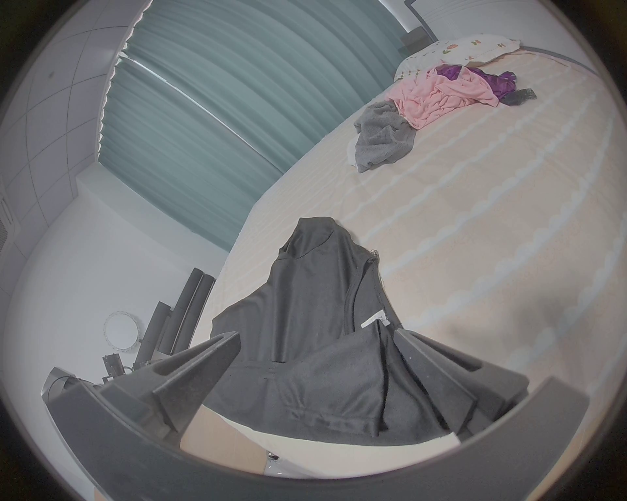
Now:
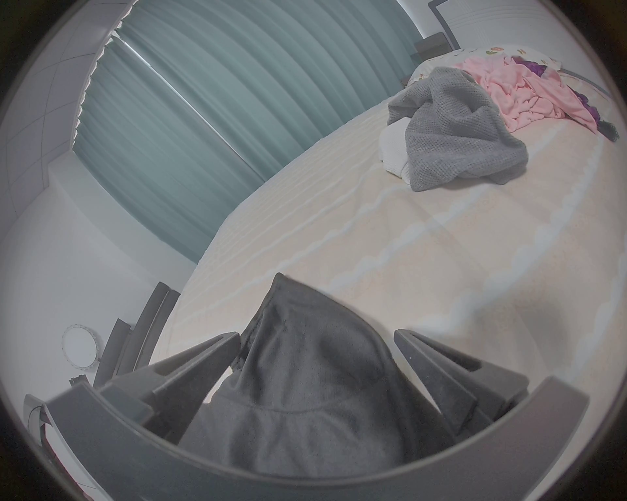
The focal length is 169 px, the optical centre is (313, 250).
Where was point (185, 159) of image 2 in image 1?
[212, 160]
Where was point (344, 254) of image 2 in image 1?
[328, 204]
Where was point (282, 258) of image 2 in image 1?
[302, 214]
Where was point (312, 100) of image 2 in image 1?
[315, 101]
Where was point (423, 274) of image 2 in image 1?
[352, 202]
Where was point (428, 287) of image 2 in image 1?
[352, 205]
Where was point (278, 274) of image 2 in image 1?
[301, 218]
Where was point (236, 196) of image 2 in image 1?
[259, 188]
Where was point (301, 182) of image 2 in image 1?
[311, 173]
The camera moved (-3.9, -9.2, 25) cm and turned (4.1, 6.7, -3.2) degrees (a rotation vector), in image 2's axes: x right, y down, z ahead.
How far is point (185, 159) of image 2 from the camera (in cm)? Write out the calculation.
Same point in image 1: (212, 160)
Lens distortion: too large to triangulate
Depth by eye ≈ 117.9 cm
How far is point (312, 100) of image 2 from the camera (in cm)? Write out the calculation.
Same point in image 1: (315, 101)
Lens distortion: too large to triangulate
Depth by eye ≈ 93.5 cm
